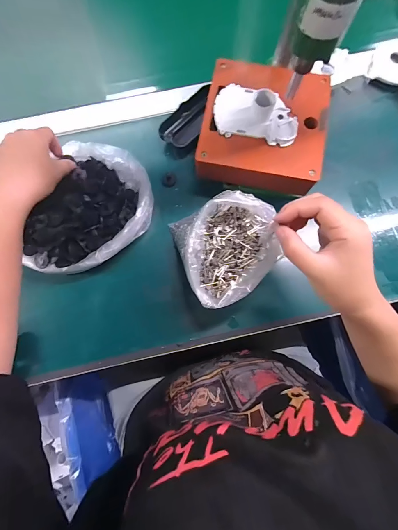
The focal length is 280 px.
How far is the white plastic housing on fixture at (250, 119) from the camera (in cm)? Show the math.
Endpoints: (212, 108), (298, 124)
Real size ≈ 10.4 cm
Apparent size = sqrt((298 - 212)^2 + (124 - 108)^2) = 87 px
Distance = focal length * real size / apparent size = 280 * 10.4 / 87 = 33.5 cm
